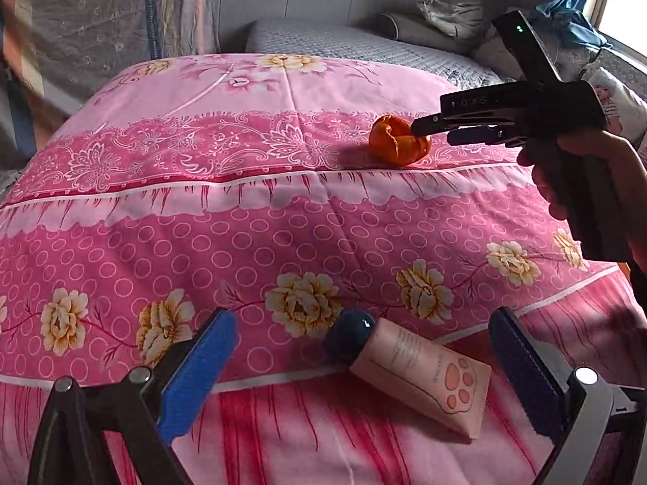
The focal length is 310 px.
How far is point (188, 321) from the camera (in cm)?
15.8
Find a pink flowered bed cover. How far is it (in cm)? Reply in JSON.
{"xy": [210, 182], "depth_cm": 25.7}
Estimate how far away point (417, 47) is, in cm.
157.1
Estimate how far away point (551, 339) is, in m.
0.185
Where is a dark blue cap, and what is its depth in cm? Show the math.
Position in the image: (354, 326)
Edges: (332, 324), (364, 345)
Apparent size = √((364 - 332)² + (345 - 324)²) = 38 px
Real size ≈ 1.9 cm
Distance = focal length × real size / apparent size = 310 × 1.9 / 38 = 15.5 cm
